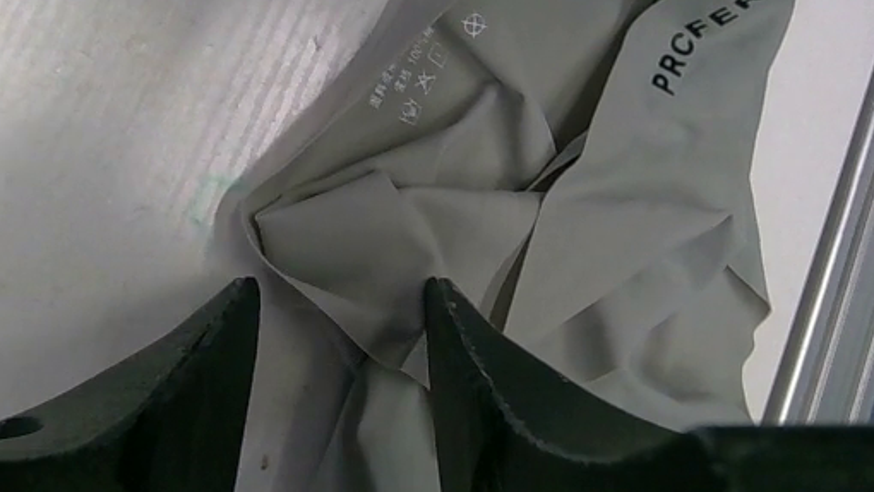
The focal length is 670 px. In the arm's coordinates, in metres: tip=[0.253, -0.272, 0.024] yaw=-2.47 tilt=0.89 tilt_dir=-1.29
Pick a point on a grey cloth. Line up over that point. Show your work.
Grey cloth: at (544, 155)
Where the gripper would land: (330, 282)
Offset right in the picture ≈ 0.063 m
Offset up in the picture ≈ 0.030 m
Picture right, in the arm's axes = (cos(yaw), sin(yaw)) = (cos(-2.47), sin(-2.47)) = (-0.783, -0.622)
Picture up, in the arm's axes = (-sin(yaw), cos(yaw)) = (0.622, -0.783)
Move = offset right × picture right + offset up × picture up = 0.063 × (-0.783, -0.622) + 0.030 × (0.622, -0.783) = (-0.031, -0.063) m
New position = tip + move = (0.253, -0.272) + (-0.031, -0.063) = (0.222, -0.335) m
Length of the move = √((-0.031)² + (-0.063)²) = 0.070 m
Already lined up (within 0.02 m)? 0.070 ≥ 0.02, so no
